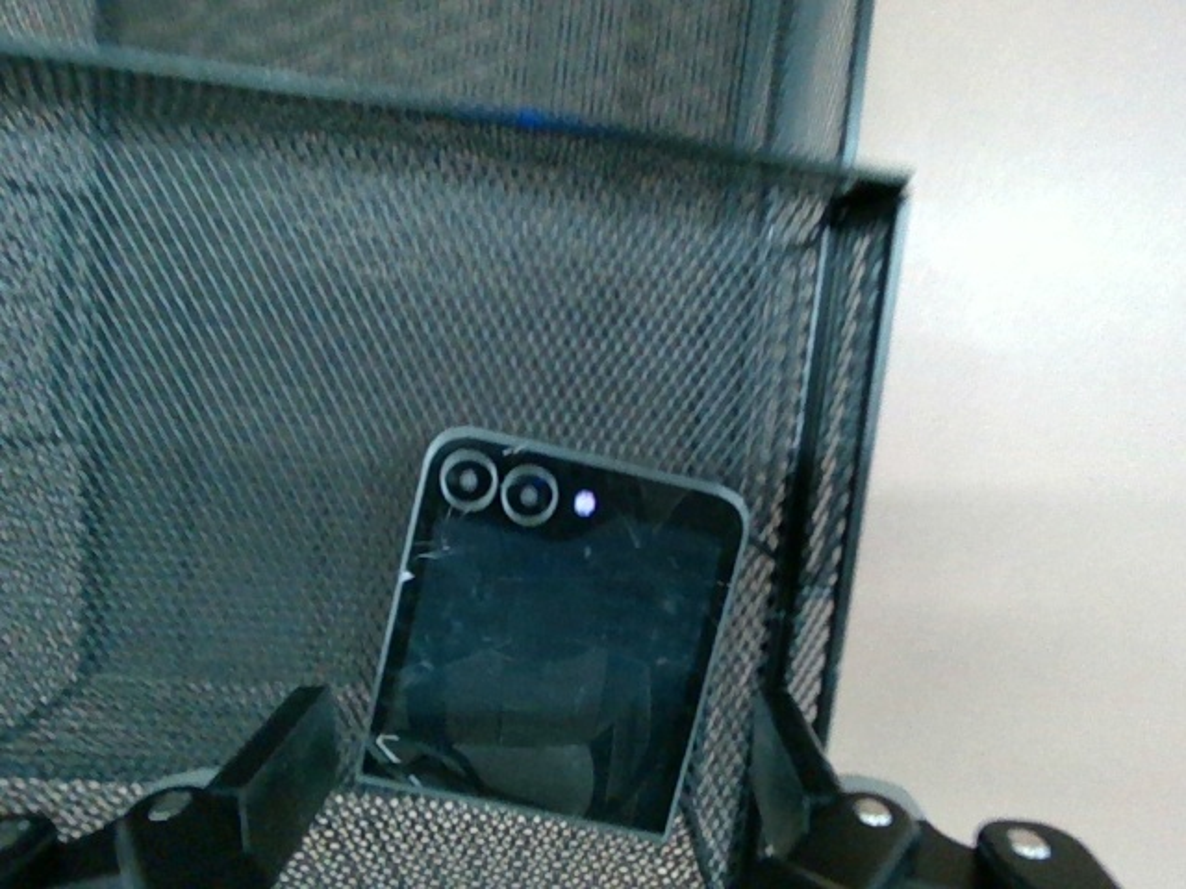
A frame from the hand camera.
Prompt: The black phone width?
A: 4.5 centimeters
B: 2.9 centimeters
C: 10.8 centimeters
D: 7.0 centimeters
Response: D: 7.0 centimeters

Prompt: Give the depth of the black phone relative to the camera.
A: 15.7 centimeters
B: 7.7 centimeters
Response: A: 15.7 centimeters

